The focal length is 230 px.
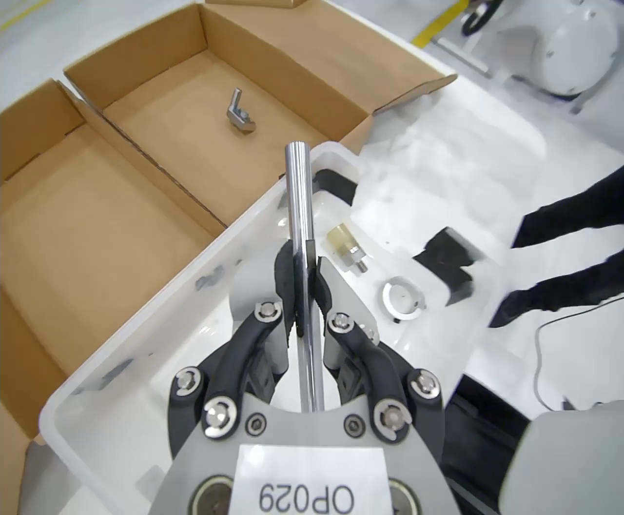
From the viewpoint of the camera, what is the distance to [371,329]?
88 millimetres

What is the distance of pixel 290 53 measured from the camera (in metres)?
0.288

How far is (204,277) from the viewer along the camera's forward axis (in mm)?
183

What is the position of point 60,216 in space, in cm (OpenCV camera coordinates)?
(-28.9, -5.4, 25.9)

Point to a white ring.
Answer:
(403,297)

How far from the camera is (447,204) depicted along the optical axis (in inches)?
12.59

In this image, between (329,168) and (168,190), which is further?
(168,190)

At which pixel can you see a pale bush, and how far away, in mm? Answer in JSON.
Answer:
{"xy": [347, 246], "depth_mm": 260}

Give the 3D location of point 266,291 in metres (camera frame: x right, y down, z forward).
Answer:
(-0.015, 0.012, 0.097)

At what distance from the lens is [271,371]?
0.092 metres

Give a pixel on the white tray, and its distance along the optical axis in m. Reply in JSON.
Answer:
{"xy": [147, 311], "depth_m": 0.155}

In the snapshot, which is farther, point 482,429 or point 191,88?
point 482,429

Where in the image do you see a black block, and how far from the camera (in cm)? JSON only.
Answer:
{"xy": [450, 273], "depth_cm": 22.2}

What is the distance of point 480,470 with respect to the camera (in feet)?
1.690

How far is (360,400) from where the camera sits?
0.065m

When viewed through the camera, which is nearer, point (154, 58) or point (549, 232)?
point (154, 58)

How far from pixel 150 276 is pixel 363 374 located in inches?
10.16

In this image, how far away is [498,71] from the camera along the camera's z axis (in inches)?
59.39

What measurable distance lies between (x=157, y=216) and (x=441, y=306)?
33.9 centimetres

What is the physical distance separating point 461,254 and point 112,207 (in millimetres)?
377

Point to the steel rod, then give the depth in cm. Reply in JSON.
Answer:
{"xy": [300, 204], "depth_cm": 12.4}

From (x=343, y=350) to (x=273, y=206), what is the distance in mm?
147
